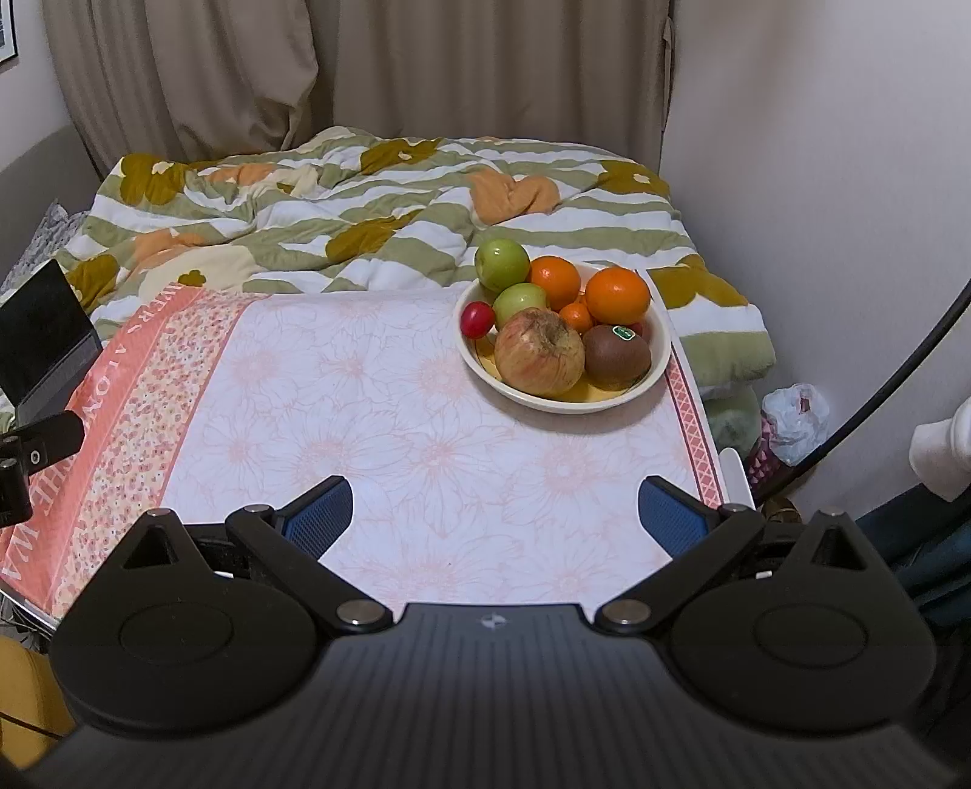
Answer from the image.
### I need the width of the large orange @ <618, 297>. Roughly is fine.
About 58 mm, judging by the image.

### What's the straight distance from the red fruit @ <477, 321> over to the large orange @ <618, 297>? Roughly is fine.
Looks like 125 mm.

